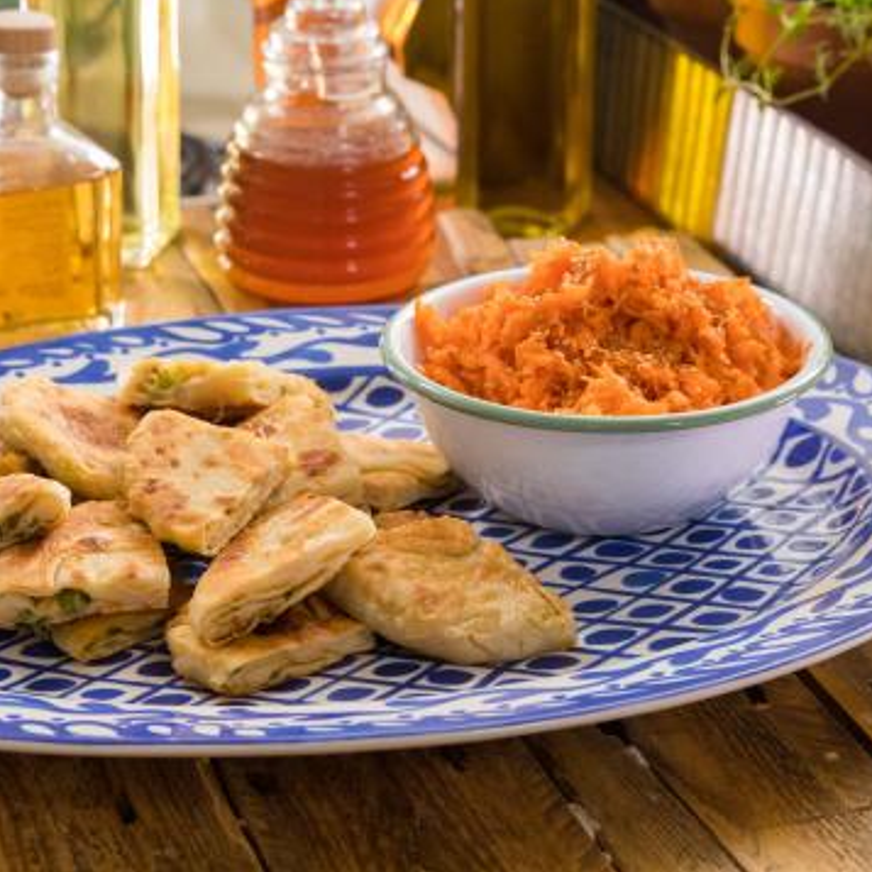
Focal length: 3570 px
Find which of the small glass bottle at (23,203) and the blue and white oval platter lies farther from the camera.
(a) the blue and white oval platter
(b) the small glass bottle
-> (b)
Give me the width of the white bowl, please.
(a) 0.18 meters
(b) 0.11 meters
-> (b)
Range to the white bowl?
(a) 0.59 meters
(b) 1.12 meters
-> (b)
